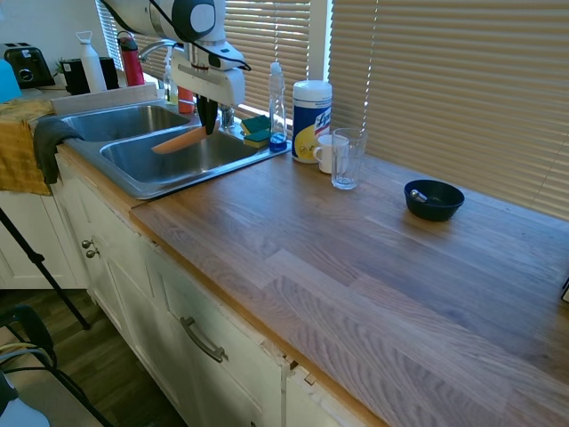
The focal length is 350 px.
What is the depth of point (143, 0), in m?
0.585
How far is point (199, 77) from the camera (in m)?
0.759
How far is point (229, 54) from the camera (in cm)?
69.8
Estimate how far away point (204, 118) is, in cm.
82.2
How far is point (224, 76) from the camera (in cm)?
70.4
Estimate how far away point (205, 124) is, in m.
0.833
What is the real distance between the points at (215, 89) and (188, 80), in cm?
8.5
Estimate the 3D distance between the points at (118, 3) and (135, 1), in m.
0.034
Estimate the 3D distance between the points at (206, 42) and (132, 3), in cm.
14.1
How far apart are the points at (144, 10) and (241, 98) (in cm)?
23.0
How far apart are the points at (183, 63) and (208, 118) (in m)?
0.126
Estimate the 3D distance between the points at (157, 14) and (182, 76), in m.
0.207
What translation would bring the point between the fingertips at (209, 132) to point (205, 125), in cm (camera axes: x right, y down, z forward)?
-0.4, -1.3, -1.9
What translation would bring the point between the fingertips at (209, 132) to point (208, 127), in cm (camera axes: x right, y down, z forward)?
0.3, -0.7, -2.3
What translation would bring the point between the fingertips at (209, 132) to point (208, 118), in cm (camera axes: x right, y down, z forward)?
0.6, -2.4, -3.8
